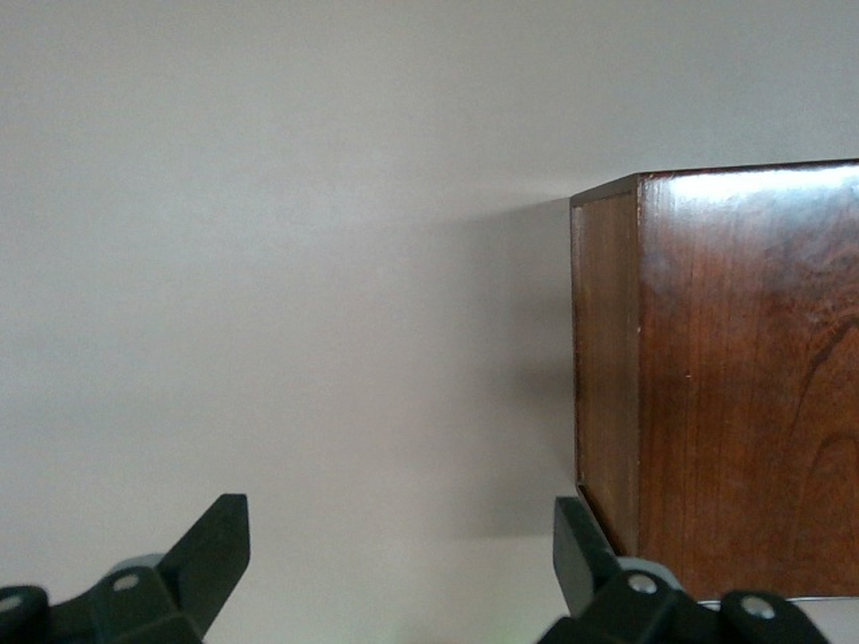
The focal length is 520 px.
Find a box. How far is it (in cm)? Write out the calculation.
Location: (725, 377)
Endpoints: (714, 169), (714, 596)
Size in the image = 596 - 169 = 427 px
Actual size ≈ 33.4 cm
Distance = focal length · actual size / size in the image = 520 · 33.4 / 427 = 40.7 cm
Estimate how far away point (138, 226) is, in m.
0.60
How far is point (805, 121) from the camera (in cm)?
55.9
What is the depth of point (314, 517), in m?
0.65
